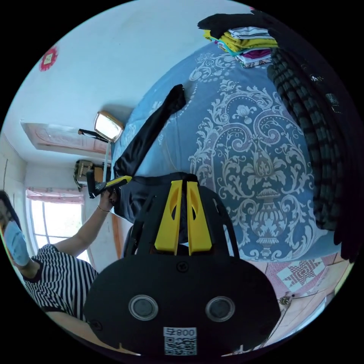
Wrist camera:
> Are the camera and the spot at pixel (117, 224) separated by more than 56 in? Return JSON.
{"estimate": true}
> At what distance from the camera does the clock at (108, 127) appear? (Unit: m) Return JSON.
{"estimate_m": 0.814}
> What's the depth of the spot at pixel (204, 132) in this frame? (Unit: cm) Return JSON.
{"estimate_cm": 24.7}
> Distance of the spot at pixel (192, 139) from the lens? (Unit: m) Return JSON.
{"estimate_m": 0.273}
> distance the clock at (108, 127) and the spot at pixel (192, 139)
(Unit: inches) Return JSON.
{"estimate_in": 41.3}
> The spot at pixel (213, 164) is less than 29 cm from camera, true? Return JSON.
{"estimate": true}
